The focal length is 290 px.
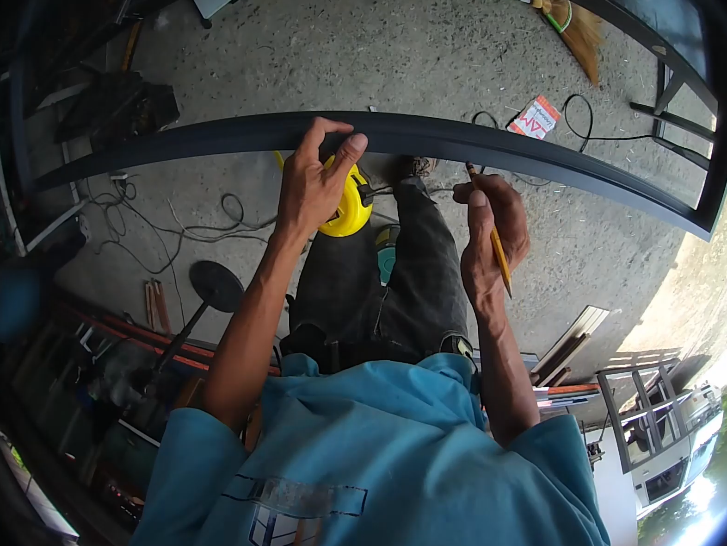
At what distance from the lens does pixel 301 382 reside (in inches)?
13.00

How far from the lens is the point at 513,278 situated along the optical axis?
49.01 inches

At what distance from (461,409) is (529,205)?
1.040 m

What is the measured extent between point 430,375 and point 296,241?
0.713 feet

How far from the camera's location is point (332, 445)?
20.2cm

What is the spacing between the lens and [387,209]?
3.831 ft

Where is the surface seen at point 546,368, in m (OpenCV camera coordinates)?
(1.302, 0.682, 1.636)

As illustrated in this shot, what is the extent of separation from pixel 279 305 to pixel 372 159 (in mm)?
953

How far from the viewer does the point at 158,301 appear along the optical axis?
1.698m

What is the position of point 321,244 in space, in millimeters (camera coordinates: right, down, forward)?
(-85, -58, 572)

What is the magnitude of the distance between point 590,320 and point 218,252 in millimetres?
2222

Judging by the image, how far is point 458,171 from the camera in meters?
1.022

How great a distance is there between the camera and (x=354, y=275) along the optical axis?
520 mm

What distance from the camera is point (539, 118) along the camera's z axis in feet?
2.700

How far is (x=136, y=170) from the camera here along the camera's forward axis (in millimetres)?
1102

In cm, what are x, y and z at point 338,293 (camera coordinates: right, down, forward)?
(-4.1, 3.4, 46.6)

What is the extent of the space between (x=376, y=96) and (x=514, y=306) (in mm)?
1230
